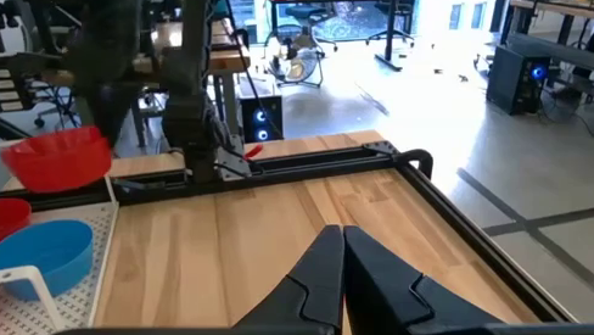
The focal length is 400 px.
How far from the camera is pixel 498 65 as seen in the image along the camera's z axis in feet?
11.481

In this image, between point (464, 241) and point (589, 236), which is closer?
point (464, 241)

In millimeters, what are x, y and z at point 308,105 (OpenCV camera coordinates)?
(111, -572, 3697)

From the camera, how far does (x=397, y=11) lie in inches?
188.37

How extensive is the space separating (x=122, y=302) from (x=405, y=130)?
289.7 centimetres

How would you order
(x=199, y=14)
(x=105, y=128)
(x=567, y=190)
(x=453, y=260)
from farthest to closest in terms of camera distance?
(x=567, y=190) > (x=199, y=14) > (x=453, y=260) > (x=105, y=128)

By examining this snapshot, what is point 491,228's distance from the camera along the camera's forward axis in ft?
6.504

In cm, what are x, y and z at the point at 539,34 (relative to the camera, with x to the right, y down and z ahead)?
(228.1, -124.5, 363.8)

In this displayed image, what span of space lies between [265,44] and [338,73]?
0.887m

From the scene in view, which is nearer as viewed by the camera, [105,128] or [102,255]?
[105,128]

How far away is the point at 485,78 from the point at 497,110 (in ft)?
3.191

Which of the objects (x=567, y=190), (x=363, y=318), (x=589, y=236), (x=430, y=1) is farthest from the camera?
(x=430, y=1)

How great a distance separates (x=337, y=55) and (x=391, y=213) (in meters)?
4.854

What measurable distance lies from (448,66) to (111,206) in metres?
4.787

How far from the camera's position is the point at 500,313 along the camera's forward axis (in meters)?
0.455

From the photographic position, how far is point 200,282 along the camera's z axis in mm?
518

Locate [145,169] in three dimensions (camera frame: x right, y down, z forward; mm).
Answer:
(-289, 5, 771)

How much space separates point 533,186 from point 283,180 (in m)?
2.183

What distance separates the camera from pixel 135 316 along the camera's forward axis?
47.0 cm

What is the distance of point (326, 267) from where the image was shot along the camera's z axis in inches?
3.10

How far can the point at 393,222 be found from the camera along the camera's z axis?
62.1 centimetres

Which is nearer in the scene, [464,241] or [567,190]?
[464,241]

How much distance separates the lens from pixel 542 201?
219.6cm
